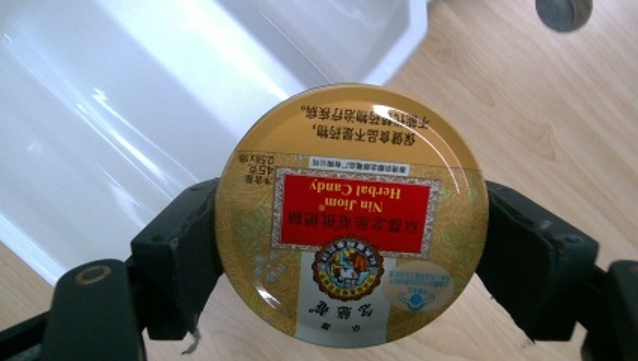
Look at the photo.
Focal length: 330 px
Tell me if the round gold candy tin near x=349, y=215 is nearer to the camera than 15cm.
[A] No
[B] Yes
B
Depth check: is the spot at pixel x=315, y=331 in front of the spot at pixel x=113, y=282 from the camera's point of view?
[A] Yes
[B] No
B
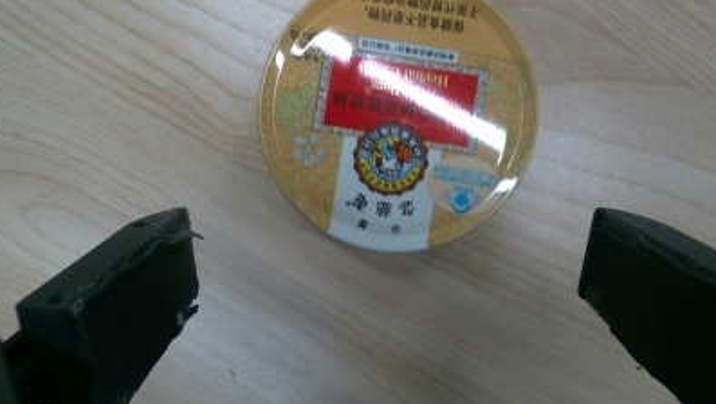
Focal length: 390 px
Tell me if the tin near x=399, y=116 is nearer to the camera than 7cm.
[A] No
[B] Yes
A
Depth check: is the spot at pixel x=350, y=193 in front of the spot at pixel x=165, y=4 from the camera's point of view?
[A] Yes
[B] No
A
